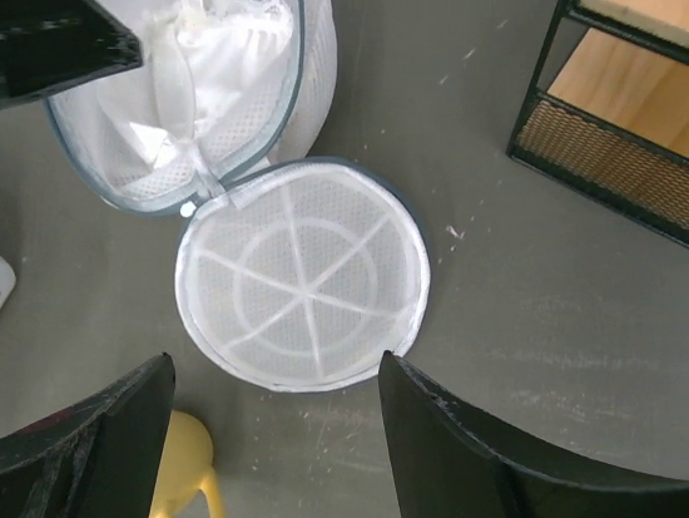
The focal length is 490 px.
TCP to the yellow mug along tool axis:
3.7 cm
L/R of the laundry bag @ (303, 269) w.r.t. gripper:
Right
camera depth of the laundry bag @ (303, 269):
30.3 cm
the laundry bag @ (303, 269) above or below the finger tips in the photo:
Above
